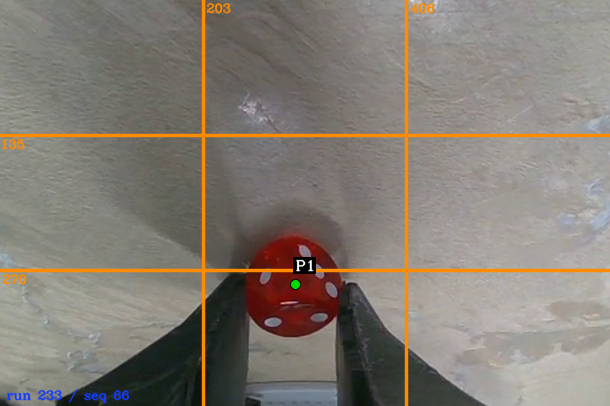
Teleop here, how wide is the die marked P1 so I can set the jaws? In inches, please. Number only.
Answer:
0.9
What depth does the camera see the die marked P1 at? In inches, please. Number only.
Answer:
5.1
